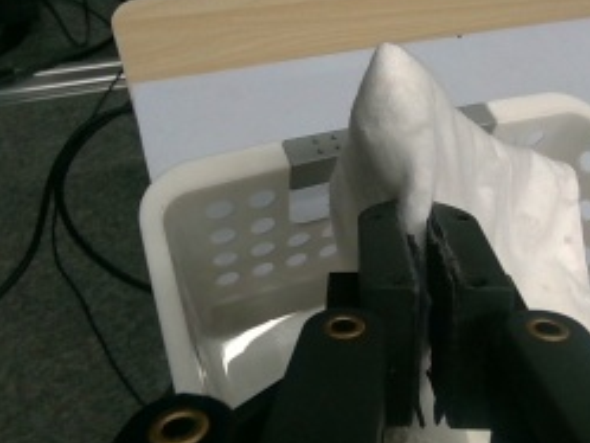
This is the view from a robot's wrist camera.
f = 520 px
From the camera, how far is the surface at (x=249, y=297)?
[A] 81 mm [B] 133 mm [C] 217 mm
[C] 217 mm
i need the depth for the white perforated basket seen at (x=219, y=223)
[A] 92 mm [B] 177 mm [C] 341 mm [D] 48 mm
[B] 177 mm
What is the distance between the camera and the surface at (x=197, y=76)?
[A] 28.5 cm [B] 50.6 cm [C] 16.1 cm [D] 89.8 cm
[A] 28.5 cm
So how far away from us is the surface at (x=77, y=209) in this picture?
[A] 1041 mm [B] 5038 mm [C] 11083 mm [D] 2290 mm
[A] 1041 mm
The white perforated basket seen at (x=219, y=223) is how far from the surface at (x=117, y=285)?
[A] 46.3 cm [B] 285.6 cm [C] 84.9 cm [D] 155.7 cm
[C] 84.9 cm
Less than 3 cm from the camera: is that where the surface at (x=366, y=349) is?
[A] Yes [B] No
[B] No
